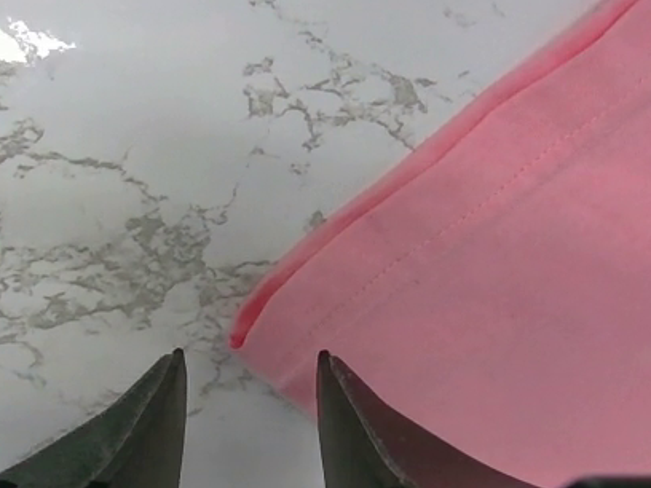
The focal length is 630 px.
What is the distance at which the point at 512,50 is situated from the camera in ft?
0.479

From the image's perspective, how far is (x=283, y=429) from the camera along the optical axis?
171mm

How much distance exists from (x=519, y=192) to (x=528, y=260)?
20 millimetres

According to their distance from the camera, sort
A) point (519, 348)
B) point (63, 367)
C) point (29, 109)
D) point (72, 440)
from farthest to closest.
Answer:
point (519, 348), point (63, 367), point (29, 109), point (72, 440)

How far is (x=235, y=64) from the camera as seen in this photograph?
131mm

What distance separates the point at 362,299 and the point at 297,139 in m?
0.045

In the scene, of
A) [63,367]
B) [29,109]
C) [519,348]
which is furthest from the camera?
[519,348]

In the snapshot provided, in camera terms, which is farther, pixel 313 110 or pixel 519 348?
pixel 519 348

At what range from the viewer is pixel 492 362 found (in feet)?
0.591

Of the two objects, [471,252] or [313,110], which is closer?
[313,110]

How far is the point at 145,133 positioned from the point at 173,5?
2.6cm

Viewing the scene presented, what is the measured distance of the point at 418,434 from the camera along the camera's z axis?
0.326 ft

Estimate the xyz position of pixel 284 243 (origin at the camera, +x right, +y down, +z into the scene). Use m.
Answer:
(-0.010, 0.000, 0.149)

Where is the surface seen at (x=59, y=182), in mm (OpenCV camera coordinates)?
(-57, -13, 130)

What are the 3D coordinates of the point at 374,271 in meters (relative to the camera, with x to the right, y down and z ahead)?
(0.012, 0.007, 0.159)

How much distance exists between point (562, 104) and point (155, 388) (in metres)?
0.113

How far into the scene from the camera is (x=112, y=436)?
3.67 inches

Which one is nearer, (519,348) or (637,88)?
(637,88)

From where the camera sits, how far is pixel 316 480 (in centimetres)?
18.2

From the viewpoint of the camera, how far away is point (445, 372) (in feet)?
0.582

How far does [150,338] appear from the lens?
150mm

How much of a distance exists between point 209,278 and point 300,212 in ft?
0.088

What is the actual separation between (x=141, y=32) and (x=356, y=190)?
5.9 cm
